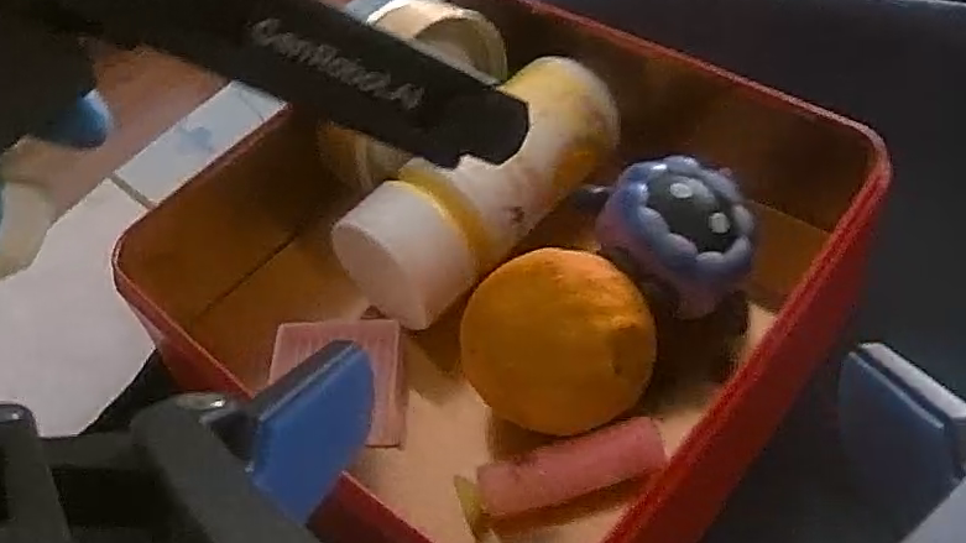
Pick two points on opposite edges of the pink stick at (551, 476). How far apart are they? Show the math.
Real size ≈ 5.3 cm
Edge pixels: (480, 501), (661, 439)
Size in the image = √((661 - 480)² + (501 - 439)²) = 191 px
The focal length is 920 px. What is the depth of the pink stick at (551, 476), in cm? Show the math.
Depth = focal length · real size / size in the image = 920 · 5.3 / 191 = 25.5 cm
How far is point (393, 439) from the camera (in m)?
0.263
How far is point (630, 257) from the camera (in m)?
0.270
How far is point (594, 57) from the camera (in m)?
0.341
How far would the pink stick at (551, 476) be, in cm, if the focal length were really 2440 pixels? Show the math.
Depth = focal length · real size / size in the image = 2440 · 5.3 / 191 = 67.7 cm
